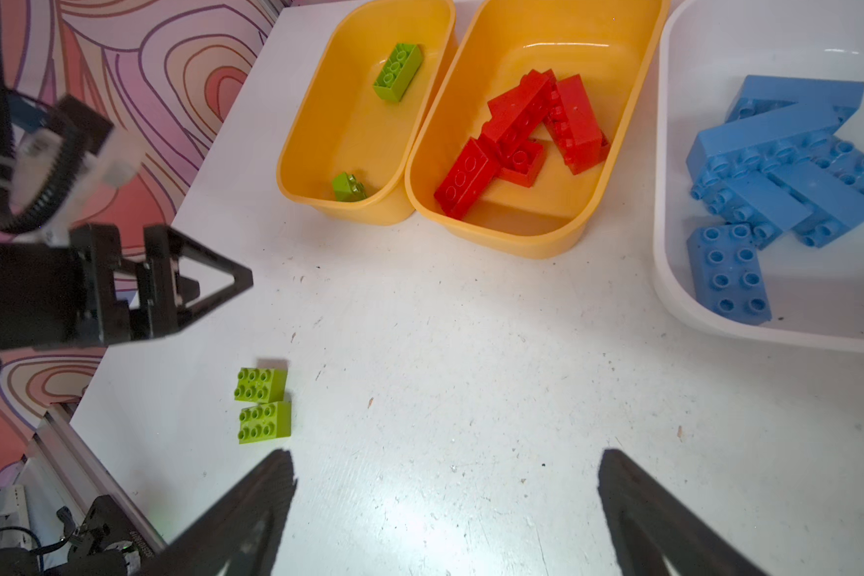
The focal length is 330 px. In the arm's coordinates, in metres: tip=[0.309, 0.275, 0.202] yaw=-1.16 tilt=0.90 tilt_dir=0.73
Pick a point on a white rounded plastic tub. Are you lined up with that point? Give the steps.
White rounded plastic tub: at (671, 277)
Going straight down, the gripper lands at: (525, 434)
Error right in the image ≈ 0.102 m
Error up in the image ≈ 0.083 m
Image right, in the arm's axes = (cos(yaw), sin(yaw)) = (cos(-1.16), sin(-1.16)) = (0.399, -0.917)
Image up, in the arm's axes = (-sin(yaw), cos(yaw)) = (0.917, 0.399)
Move = error right × image right + error up × image up = 0.102 × (0.399, -0.917) + 0.083 × (0.917, 0.399) = (0.117, -0.060) m
New position = tip + move = (0.309, 0.275) + (0.117, -0.060) = (0.426, 0.215) m
Distance to move = √(0.117² + (-0.060)²) = 0.131 m
Lined up (within 0.02 m)? 0.131 ≥ 0.02, so no
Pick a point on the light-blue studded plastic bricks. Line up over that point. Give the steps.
Light-blue studded plastic bricks: at (785, 169)
Going straight down, the gripper lands at: (525, 434)
Error right in the image ≈ 0.188 m
Error up in the image ≈ 0.153 m
Image right, in the arm's axes = (cos(yaw), sin(yaw)) = (cos(-1.16), sin(-1.16)) = (0.399, -0.917)
Image up, in the arm's axes = (-sin(yaw), cos(yaw)) = (0.917, 0.399)
Move = error right × image right + error up × image up = 0.188 × (0.399, -0.917) + 0.153 × (0.917, 0.399) = (0.215, -0.111) m
New position = tip + move = (0.309, 0.275) + (0.215, -0.111) = (0.524, 0.164) m
Distance to move = √(0.215² + (-0.111)²) = 0.242 m
Lined up to begin with (within 0.02 m)? 0.242 ≥ 0.02, so no
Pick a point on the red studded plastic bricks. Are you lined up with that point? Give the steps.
Red studded plastic bricks: at (525, 123)
Going straight down, the gripper lands at: (525, 434)
Error right in the image ≈ 0.029 m
Error up in the image ≈ 0.236 m
Image right, in the arm's axes = (cos(yaw), sin(yaw)) = (cos(-1.16), sin(-1.16)) = (0.399, -0.917)
Image up, in the arm's axes = (-sin(yaw), cos(yaw)) = (0.917, 0.399)
Move = error right × image right + error up × image up = 0.029 × (0.399, -0.917) + 0.236 × (0.917, 0.399) = (0.228, 0.068) m
New position = tip + move = (0.309, 0.275) + (0.228, 0.068) = (0.537, 0.343) m
Distance to move = √(0.228² + 0.068²) = 0.238 m
Lined up (within 0.02 m)? 0.238 ≥ 0.02, so no
